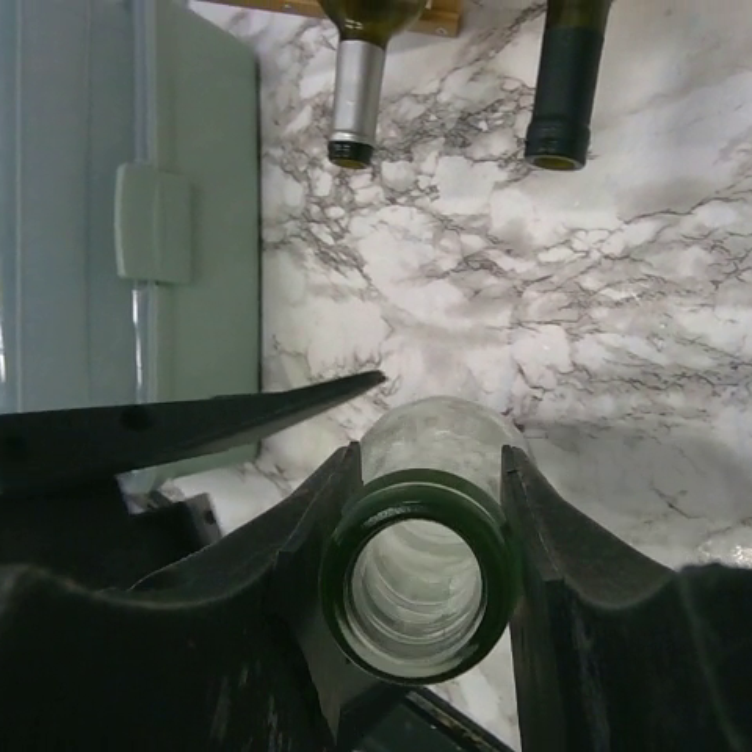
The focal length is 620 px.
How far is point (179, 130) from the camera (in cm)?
50.7
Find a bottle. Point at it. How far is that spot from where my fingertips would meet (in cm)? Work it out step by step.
Where the fingertips would meet: at (434, 461), depth ≈ 14.9 cm
Bottle: at (556, 141), depth ≈ 27.1 cm
Forward = object depth - fingertip depth = 27.1 - 14.9 = 12.2 cm
Right of the fingertips ≈ 4.9 cm
Down from the fingertips ≈ -12.5 cm
Straight-line distance = sqrt(forward^2 + right^2 + down^2) = sqrt(12.2^2 + 4.9^2 + (-12.5)^2) = 18.1 cm
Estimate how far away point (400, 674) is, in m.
0.115
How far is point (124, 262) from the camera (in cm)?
46.4
